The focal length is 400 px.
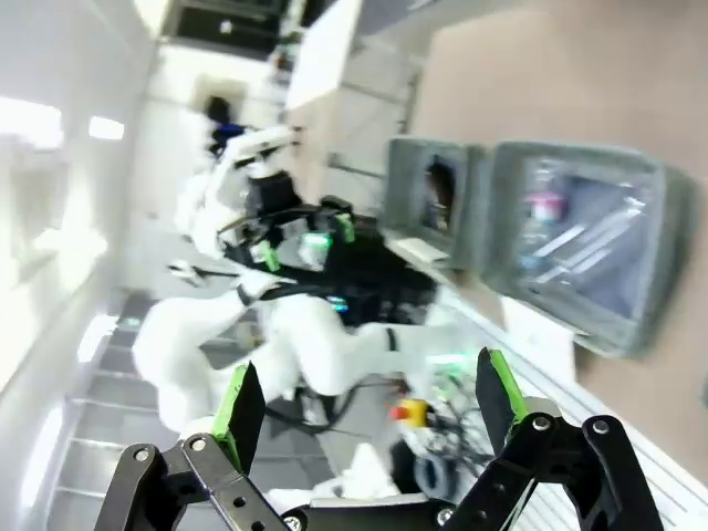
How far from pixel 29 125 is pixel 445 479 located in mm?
3128

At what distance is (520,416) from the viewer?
11.5cm

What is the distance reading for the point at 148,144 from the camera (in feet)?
15.73

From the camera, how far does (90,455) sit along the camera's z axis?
9.594 feet

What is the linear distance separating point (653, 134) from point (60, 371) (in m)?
4.12

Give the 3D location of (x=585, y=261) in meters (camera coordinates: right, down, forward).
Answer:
(0.320, -0.015, 0.497)

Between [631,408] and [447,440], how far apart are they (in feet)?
1.93

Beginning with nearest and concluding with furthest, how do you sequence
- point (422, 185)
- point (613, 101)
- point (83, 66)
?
point (613, 101) → point (422, 185) → point (83, 66)

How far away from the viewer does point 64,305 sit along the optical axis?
3.02m

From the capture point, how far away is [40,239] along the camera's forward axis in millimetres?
2471

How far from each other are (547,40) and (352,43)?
1.32 m

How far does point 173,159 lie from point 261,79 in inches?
64.17

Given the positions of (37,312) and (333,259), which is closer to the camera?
(333,259)

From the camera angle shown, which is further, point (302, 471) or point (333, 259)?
point (302, 471)

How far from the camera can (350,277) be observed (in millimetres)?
2115

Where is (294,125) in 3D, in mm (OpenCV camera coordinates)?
(-364, -897, 2334)

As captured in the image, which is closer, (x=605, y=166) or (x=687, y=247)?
(x=687, y=247)

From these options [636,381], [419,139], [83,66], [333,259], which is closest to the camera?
[636,381]

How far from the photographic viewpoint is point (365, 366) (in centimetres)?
87.9

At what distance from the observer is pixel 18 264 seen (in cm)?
214.2

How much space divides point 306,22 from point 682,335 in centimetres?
478.2

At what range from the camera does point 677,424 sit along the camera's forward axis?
33.3 centimetres

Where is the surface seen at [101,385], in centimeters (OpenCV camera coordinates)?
(-272.5, 121.2, 363.3)
